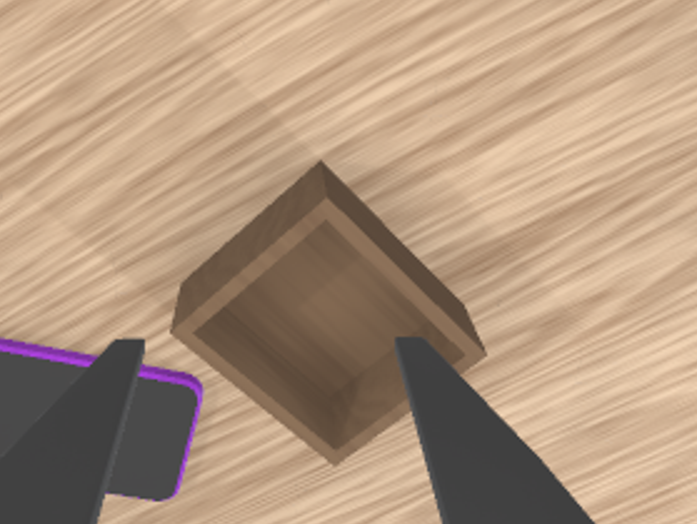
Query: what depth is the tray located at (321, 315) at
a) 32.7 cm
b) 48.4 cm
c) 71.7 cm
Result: a
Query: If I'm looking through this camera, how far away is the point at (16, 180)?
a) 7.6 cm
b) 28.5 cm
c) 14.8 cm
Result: b
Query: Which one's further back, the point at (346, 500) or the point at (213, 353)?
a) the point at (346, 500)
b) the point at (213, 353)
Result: a
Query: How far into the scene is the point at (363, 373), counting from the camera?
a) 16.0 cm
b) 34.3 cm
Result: b
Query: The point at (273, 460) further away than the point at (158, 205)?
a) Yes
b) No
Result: a
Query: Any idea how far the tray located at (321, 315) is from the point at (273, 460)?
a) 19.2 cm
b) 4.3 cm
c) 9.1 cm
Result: c
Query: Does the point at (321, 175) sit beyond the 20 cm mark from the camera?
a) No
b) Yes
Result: b
